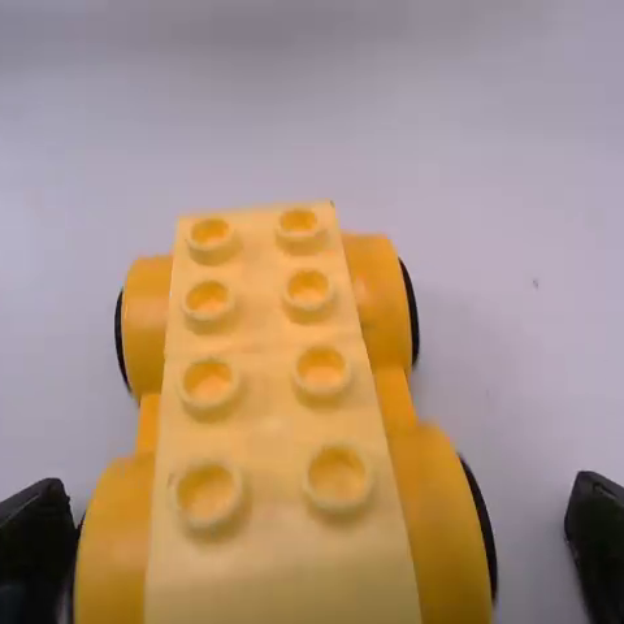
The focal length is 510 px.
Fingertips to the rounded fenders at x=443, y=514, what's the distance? about 3.1cm
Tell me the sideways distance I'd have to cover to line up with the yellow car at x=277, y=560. 0.5cm left
